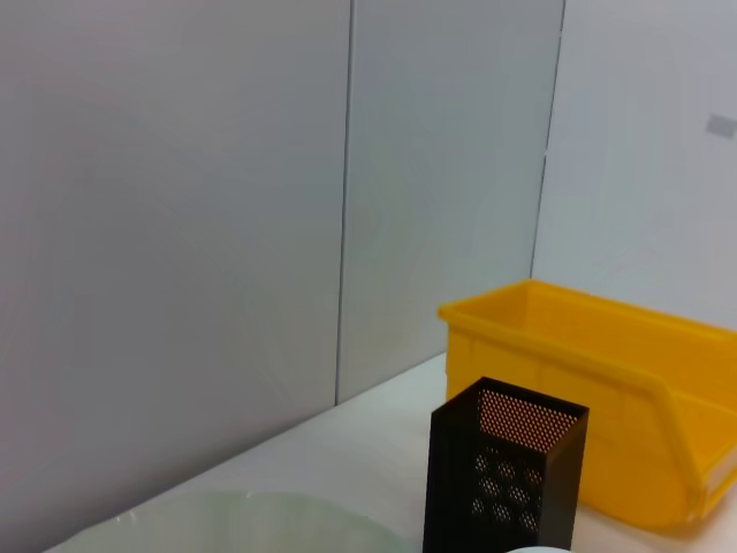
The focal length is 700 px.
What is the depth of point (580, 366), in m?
0.493
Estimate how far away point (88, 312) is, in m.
0.447
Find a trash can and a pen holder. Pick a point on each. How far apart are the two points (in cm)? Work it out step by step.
Trash can: at (599, 393), depth ≈ 48.8 cm
Pen holder: at (500, 479), depth ≈ 39.6 cm
Offset in the image plane ≈ 9.3 cm
Depth offset = 48.8 - 39.6 = 9.2 cm
Distance = √(offset in the image plane² + depth offset²) = √(9.3² + 9.2²) = 13.1 cm
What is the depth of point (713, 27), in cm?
78.3
